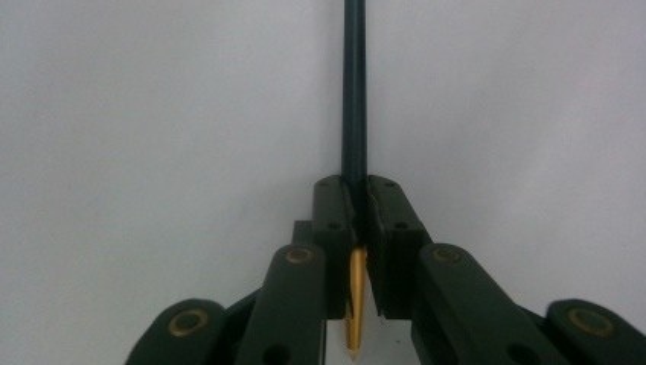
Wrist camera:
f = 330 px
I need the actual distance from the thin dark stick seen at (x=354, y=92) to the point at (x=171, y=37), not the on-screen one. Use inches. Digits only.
2.5

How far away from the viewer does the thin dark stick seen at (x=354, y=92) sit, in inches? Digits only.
3.8

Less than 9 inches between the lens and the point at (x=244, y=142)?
yep

